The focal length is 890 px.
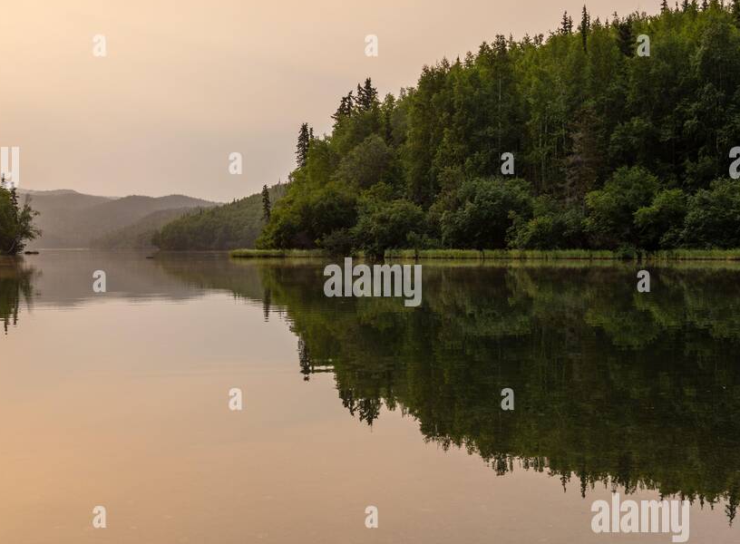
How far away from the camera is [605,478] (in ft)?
35.0

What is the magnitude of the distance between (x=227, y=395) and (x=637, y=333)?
46.9 ft

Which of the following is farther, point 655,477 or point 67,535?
point 655,477

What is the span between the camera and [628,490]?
33.1 feet

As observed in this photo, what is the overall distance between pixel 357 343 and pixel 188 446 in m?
12.7

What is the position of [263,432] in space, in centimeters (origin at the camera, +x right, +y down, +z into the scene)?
(-165, 248, 1373)

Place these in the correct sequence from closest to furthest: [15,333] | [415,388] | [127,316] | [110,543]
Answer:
[110,543] < [415,388] < [15,333] < [127,316]

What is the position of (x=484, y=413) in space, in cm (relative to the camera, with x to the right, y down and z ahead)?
(192, 237, 1482)

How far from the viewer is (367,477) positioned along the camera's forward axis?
10870 mm

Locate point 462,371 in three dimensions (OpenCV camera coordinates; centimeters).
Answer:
(202, 219, 1954)

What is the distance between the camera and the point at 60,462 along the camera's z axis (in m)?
11.7

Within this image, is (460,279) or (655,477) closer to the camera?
(655,477)

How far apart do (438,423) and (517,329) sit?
14368mm

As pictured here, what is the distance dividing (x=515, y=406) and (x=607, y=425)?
6.71 ft

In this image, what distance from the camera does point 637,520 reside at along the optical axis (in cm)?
912

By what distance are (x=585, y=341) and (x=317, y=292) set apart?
1123 inches

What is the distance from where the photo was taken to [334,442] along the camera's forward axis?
13002 mm

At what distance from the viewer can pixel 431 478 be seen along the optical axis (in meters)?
10.8

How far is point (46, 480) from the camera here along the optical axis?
35.3 feet

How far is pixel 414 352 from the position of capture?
75.4 ft

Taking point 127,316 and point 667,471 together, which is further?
point 127,316

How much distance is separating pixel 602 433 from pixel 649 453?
1.27m

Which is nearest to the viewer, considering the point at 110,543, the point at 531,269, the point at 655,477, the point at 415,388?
the point at 110,543
